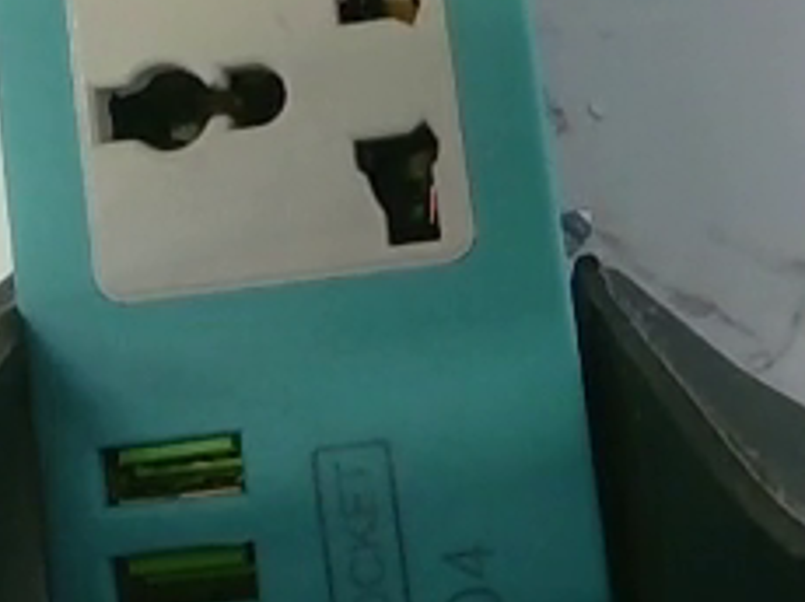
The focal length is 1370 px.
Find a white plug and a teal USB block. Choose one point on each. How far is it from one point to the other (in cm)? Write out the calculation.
White plug: pixel (264, 61), depth ≈ 12.0 cm
Teal USB block: pixel (334, 582), depth ≈ 11.6 cm
Offset in the image plane ≈ 4.5 cm
Depth offset = 12.0 − 11.6 = 0.4 cm
Distance = √(offset in the image plane² + depth offset²) = √(4.5² + 0.4²) = 4.5 cm
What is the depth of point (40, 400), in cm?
12.2
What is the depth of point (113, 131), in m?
0.122
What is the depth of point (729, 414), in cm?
10.1
